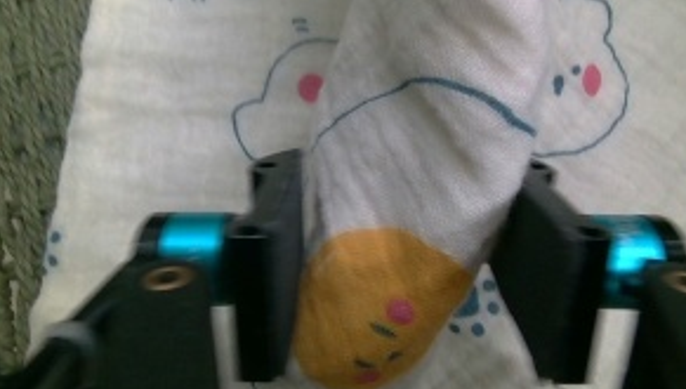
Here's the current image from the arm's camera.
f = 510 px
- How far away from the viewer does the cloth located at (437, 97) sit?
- 9.0cm
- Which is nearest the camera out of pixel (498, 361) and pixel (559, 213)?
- Pixel (559, 213)
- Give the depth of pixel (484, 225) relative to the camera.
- 9.2cm
